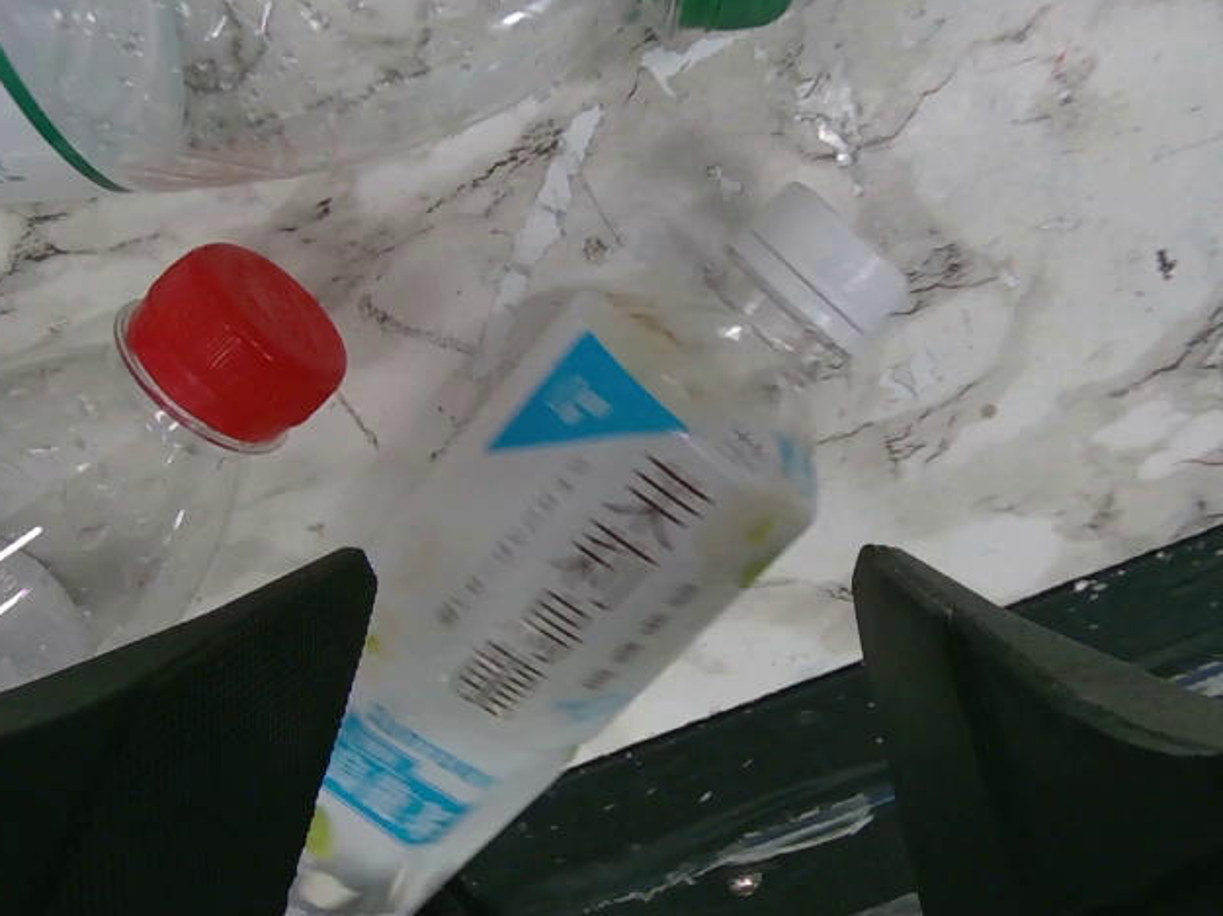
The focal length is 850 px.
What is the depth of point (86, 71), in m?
0.100
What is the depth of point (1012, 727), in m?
0.089
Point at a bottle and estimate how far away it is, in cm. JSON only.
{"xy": [26, 500], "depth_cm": 18.6}
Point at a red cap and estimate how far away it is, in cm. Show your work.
Pixel: (233, 338)
Opposite edges: (165, 271), (309, 415)
Apparent span = √((309 - 165)² + (415 - 271)²) = 204 px
Real span ≈ 3.1 cm
Distance = focal length × real span / apparent span = 850 × 3.1 / 204 = 12.9 cm
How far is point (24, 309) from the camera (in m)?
0.166
